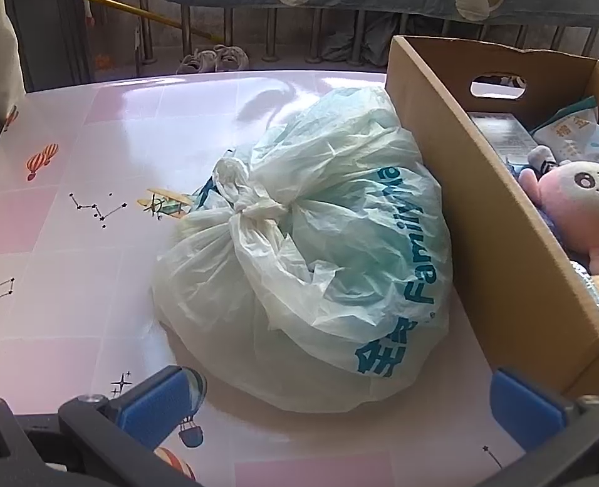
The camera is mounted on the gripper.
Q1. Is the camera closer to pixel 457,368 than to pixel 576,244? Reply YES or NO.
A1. YES

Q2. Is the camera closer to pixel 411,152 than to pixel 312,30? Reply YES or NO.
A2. YES

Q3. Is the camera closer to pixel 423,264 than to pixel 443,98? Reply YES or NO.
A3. YES

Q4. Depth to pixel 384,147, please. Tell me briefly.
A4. Around 0.326 meters.

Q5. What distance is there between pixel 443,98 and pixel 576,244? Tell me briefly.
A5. About 0.173 meters.

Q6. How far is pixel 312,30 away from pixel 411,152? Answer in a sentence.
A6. I'd say 1.346 meters.

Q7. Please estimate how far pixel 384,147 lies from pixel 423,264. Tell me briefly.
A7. Looks like 0.094 meters.

